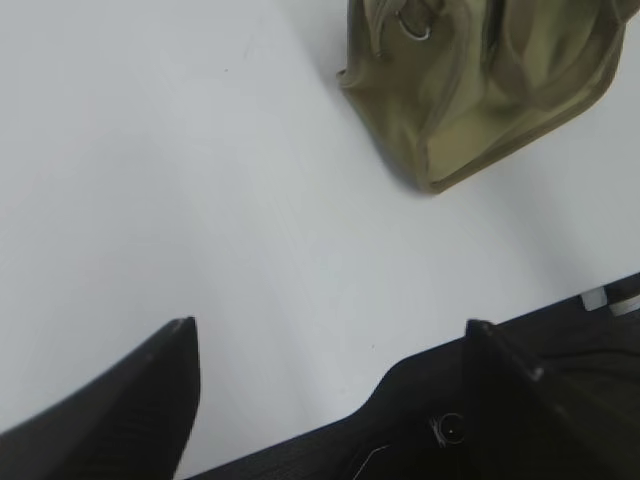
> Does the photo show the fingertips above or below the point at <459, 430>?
In the photo, the fingertips are above the point at <459, 430>.
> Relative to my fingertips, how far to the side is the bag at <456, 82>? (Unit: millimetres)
84 mm right or so.
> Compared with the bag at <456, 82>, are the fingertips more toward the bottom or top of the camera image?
The fingertips are nearer the bottom of the camera image than the bag at <456, 82>.
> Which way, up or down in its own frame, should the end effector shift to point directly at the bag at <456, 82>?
It's up in the gripper's frame.
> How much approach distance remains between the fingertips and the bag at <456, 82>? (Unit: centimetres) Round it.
23 cm from the fingertips.
